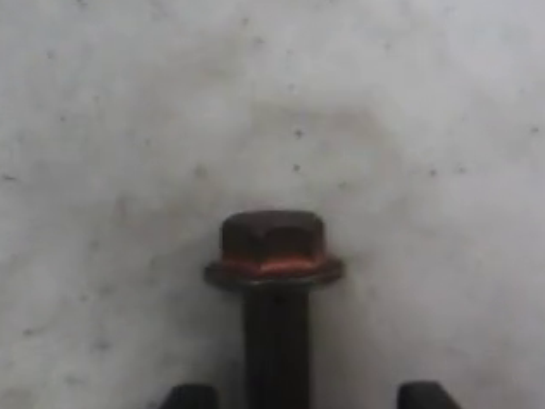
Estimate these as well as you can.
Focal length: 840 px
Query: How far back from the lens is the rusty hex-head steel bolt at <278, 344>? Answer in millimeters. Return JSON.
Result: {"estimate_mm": 122}
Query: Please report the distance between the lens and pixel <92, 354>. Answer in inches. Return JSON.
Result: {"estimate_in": 5.1}
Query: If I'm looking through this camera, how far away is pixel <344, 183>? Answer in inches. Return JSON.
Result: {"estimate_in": 5.2}
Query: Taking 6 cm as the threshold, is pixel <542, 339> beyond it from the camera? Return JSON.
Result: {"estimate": true}
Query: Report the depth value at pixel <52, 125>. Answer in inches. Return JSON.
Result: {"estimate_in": 5.1}
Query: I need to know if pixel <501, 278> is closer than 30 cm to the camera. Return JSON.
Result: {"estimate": true}
